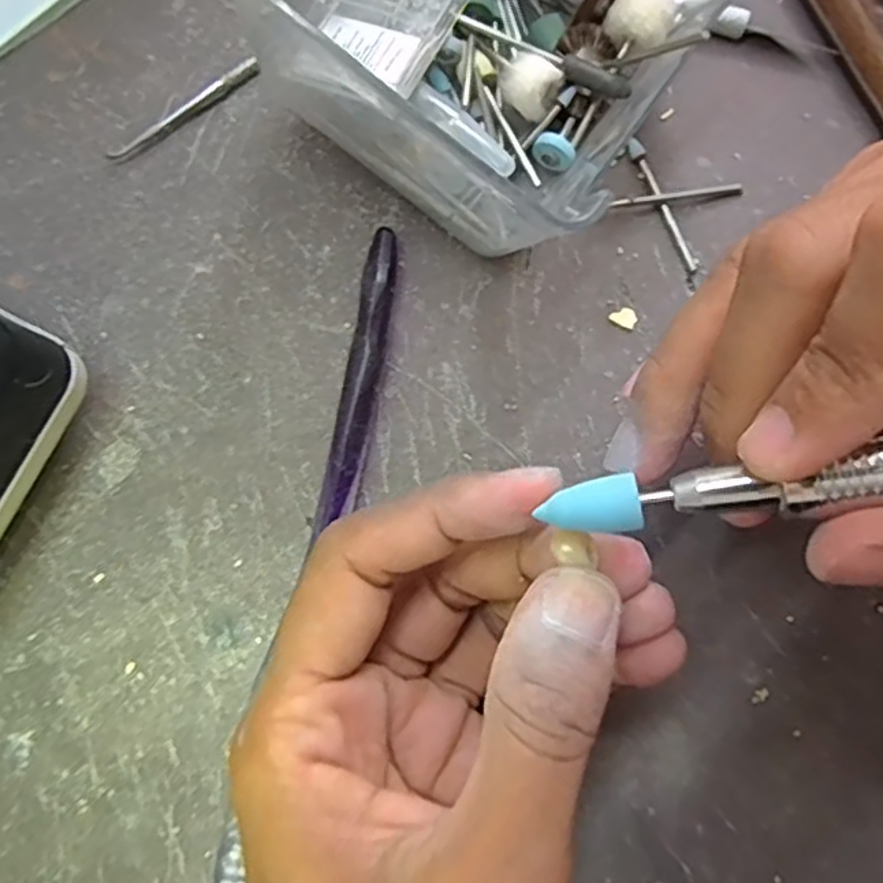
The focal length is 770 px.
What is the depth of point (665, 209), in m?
0.215
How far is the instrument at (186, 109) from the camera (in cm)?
22.7
